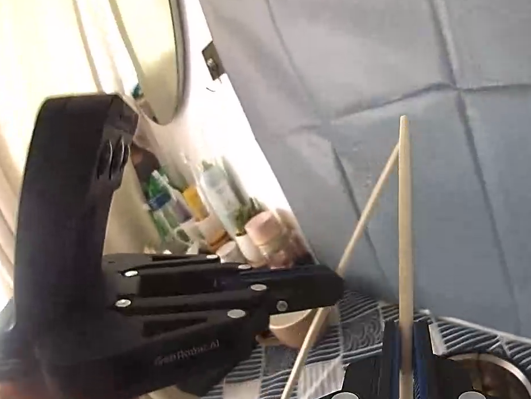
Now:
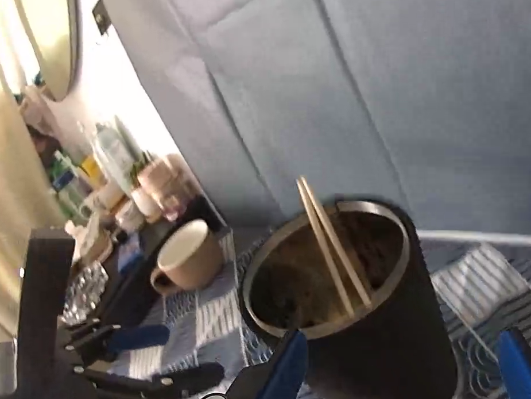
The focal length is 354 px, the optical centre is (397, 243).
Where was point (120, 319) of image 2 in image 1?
[216, 359]
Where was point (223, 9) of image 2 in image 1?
[356, 99]
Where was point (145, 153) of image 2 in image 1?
[253, 200]
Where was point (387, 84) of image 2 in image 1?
[521, 215]
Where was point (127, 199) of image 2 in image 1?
[229, 238]
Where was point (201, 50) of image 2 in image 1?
[329, 132]
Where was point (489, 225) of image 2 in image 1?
out of view
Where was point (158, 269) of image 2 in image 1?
[267, 327]
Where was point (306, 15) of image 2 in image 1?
[449, 132]
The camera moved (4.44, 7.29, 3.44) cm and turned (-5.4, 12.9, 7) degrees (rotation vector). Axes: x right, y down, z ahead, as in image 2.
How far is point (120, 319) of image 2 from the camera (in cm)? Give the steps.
In image 1: (216, 359)
Lens distortion: too large to triangulate
Depth by eye: about 42.0 cm
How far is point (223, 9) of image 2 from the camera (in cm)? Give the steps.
In image 1: (356, 99)
Lens distortion: too large to triangulate
Depth by eye: about 27.2 cm
